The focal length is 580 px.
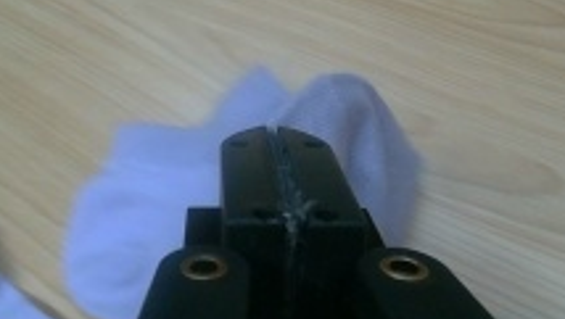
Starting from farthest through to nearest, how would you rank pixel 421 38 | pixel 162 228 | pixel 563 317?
pixel 421 38, pixel 162 228, pixel 563 317

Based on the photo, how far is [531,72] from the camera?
0.209 meters

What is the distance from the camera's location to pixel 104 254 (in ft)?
0.620

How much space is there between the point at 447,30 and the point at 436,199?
0.070 meters

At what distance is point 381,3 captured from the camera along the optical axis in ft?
0.762

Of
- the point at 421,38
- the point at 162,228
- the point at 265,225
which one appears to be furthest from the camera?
the point at 421,38

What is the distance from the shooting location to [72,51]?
240 millimetres

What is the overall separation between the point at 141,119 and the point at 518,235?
136 mm

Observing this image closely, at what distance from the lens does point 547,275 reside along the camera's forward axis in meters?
0.175

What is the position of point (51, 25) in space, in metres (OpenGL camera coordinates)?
(-0.105, 0.061, -0.249)

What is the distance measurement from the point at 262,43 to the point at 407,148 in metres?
0.073

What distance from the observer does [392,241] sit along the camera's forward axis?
0.595 feet

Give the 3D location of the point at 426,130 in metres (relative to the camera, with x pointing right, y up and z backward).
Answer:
(0.048, 0.010, -0.202)

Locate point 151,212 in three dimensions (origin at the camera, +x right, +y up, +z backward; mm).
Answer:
(-45, -18, -195)

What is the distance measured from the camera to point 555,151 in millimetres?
194

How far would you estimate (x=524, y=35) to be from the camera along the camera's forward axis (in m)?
0.217

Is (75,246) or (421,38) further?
(421,38)

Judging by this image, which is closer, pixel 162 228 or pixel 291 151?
pixel 291 151

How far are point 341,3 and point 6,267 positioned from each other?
0.534 feet

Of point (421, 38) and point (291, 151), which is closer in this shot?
point (291, 151)

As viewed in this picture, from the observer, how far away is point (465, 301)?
0.227ft

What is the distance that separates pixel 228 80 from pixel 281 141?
125 mm

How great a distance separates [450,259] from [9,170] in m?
0.162
